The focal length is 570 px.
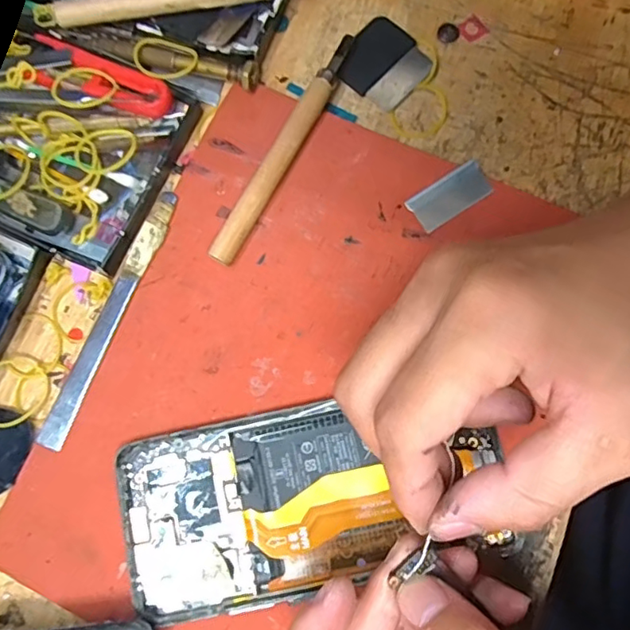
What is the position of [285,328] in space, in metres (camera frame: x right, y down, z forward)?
(-0.013, 0.006, 0.256)

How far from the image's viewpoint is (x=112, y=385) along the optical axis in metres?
0.25

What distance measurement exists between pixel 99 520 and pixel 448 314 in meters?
0.18

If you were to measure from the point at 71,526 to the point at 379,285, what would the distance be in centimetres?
17.1

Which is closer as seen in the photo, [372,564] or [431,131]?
[372,564]

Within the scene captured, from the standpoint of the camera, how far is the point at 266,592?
23.1 cm

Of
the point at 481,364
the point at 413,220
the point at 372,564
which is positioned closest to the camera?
the point at 481,364

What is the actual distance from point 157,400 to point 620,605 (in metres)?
0.27

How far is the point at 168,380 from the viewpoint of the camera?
255mm

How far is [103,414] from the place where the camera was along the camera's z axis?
25.2 cm

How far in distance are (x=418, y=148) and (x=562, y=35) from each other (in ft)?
0.30

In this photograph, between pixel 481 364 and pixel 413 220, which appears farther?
pixel 413 220

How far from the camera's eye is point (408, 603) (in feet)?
0.59

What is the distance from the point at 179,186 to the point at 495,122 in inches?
6.10

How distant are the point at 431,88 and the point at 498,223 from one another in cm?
7.6

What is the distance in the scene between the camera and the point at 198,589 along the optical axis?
9.06 inches

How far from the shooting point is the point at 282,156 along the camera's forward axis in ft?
0.85

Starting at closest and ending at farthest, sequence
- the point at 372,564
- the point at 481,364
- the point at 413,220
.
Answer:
the point at 481,364 → the point at 372,564 → the point at 413,220

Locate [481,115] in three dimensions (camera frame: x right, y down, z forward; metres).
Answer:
(0.080, -0.096, 0.273)

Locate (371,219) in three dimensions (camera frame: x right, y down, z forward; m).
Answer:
(0.026, -0.044, 0.262)

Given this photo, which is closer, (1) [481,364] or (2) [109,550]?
(1) [481,364]

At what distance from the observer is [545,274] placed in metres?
0.15

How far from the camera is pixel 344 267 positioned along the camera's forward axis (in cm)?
26.0
